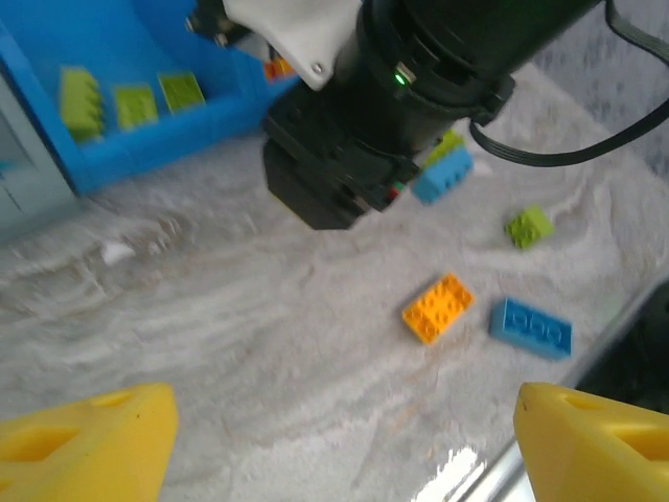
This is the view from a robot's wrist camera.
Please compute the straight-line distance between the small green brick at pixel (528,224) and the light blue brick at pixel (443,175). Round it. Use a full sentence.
Measured point to point, the small green brick at pixel (528,224) and the light blue brick at pixel (443,175) are 4 inches apart.

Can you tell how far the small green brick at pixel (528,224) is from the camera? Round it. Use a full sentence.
Looking through the camera, the small green brick at pixel (528,224) is about 15 inches away.

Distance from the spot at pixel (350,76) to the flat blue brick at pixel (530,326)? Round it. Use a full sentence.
Measured point to point, the flat blue brick at pixel (530,326) and the spot at pixel (350,76) are 11 inches apart.

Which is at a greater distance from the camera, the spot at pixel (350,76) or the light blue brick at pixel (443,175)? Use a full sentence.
Between the spot at pixel (350,76) and the light blue brick at pixel (443,175), the one lying at greater depth is the light blue brick at pixel (443,175).

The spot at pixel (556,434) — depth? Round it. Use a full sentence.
The spot at pixel (556,434) is at a depth of 3 inches.

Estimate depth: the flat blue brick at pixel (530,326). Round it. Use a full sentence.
The flat blue brick at pixel (530,326) appears at a camera distance of 13 inches.

